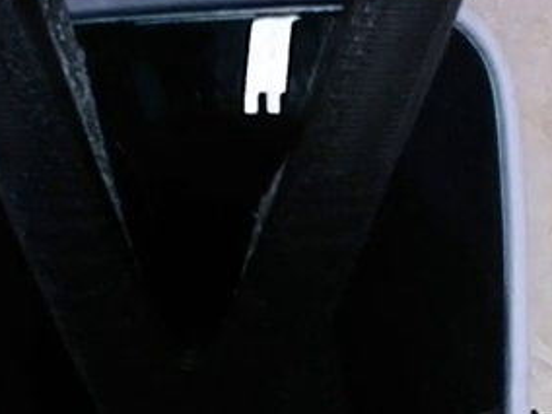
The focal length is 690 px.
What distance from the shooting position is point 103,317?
66 mm

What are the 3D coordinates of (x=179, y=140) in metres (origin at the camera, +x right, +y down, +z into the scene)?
(-0.010, -0.007, 0.070)

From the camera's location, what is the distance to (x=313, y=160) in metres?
0.06

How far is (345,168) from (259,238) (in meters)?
0.01

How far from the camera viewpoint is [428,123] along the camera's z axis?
0.246 feet

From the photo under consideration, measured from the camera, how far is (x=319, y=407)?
0.252 ft

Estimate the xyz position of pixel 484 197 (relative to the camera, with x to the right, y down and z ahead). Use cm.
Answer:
(2.4, -0.1, 7.5)

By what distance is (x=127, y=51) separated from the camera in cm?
6.9

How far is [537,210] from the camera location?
9.43 inches

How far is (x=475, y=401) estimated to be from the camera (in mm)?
77

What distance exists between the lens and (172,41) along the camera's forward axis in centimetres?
6.8

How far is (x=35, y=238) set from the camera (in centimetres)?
6.3

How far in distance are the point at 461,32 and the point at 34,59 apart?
45 mm

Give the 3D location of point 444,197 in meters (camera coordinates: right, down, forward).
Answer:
(0.019, -0.001, 0.075)

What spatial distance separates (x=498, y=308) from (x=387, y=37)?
35 millimetres

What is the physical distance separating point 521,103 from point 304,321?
211mm

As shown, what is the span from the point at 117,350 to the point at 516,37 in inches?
9.27

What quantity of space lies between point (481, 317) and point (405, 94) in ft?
0.10
